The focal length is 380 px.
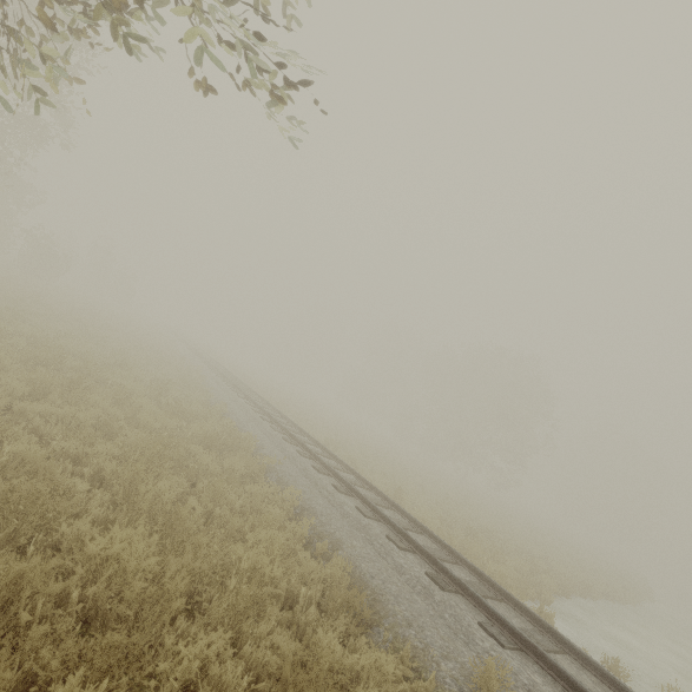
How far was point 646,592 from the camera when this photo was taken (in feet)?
85.9

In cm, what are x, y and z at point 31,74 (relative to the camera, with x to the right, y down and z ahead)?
(-330, -284, 385)

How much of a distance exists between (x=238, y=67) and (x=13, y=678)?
5.37 m

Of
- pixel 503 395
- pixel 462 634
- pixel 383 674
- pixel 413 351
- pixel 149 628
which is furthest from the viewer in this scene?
pixel 413 351

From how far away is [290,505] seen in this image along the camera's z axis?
7944mm

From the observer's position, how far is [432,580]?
6.98 meters

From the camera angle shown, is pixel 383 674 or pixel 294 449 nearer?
pixel 383 674

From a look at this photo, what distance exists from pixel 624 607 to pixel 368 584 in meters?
20.5

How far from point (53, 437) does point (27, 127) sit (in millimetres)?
21223

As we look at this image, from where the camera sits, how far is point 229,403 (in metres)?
15.9

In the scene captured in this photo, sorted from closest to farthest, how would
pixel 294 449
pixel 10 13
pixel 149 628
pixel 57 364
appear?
pixel 149 628 → pixel 57 364 → pixel 294 449 → pixel 10 13

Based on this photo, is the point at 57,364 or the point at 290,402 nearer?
the point at 57,364

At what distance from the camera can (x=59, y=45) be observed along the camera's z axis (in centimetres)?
1530

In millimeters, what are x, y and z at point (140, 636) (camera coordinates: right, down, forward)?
(-1815, 2566, 3365)

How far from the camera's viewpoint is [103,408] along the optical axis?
8.45m

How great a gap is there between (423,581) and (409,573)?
28 centimetres

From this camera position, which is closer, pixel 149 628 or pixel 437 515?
pixel 149 628

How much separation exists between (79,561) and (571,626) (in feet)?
45.0
